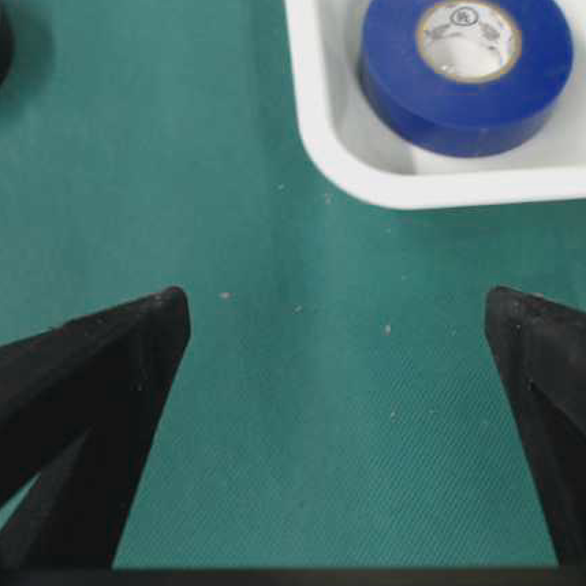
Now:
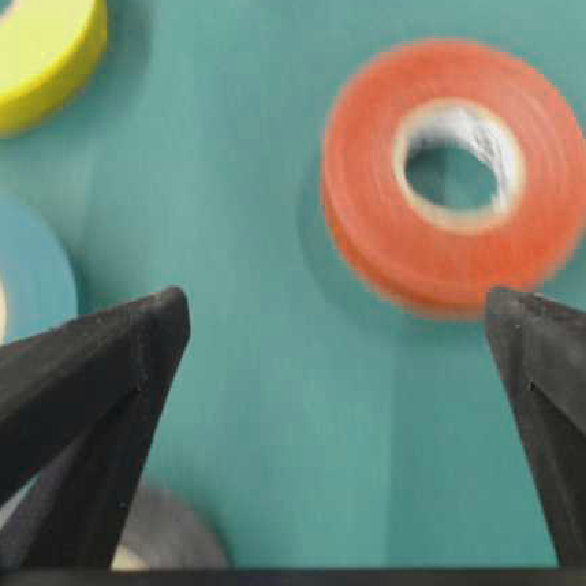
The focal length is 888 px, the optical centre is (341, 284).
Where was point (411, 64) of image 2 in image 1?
out of view
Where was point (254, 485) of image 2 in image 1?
out of view
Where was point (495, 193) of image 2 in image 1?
out of view
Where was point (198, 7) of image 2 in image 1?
out of view
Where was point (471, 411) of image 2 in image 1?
out of view
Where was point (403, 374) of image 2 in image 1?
out of view
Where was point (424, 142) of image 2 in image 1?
out of view
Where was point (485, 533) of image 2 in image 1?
out of view
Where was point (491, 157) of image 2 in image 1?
out of view
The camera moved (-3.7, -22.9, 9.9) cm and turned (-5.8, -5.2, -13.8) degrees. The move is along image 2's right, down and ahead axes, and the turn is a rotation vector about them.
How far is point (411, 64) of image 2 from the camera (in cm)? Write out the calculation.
Same point in image 1: out of view, so can't triangulate
Estimated depth ~ 25.2 cm
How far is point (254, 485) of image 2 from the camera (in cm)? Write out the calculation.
Same point in image 1: out of view, so can't triangulate
Estimated depth ~ 23.3 cm
